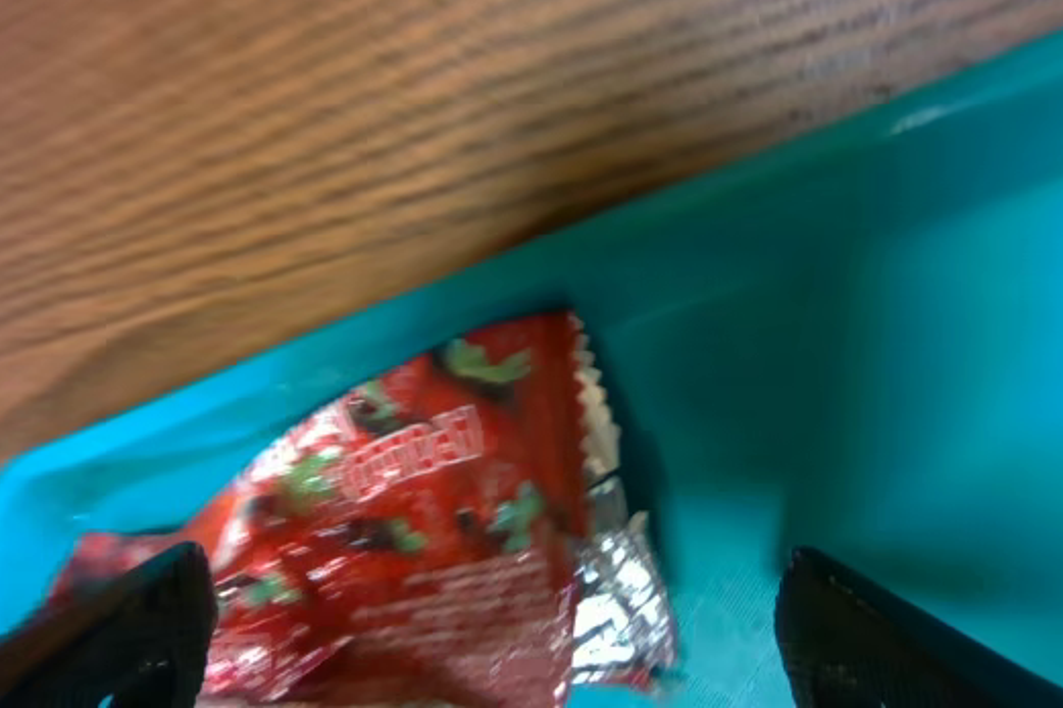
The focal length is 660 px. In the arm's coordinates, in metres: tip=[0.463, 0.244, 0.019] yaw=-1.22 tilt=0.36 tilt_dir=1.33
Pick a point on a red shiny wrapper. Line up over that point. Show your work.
Red shiny wrapper: at (437, 523)
Where the gripper would land: (497, 568)
Gap right in the image: about -0.011 m
Gap up in the image: about 0.003 m
Image right, in the arm's axes = (cos(yaw), sin(yaw)) = (cos(-1.22), sin(-1.22)) = (0.344, -0.939)
Image up, in the arm's axes = (-sin(yaw), cos(yaw)) = (0.939, 0.344)
Move = gap right * image right + gap up * image up = -0.011 * (0.344, -0.939) + 0.003 * (0.939, 0.344) = (-0.001, 0.011) m
New position = tip + move = (0.463, 0.244) + (-0.001, 0.011) = (0.462, 0.255) m
Length of the move = sqrt((-0.001)^2 + 0.011^2) = 0.011 m
Lined up already (within 0.02 m)? 0.011 < 0.02, so yes
